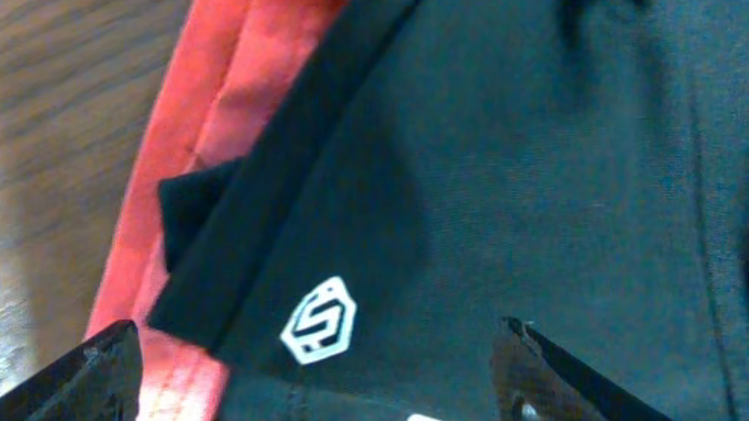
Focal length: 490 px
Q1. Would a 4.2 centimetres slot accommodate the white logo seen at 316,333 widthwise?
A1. Yes.

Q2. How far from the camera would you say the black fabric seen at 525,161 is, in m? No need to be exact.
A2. Roughly 0.13 metres.

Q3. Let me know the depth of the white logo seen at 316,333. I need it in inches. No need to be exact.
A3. Roughly 4 inches.

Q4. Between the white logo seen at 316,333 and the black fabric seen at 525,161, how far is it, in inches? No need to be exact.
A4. Roughly 3 inches.

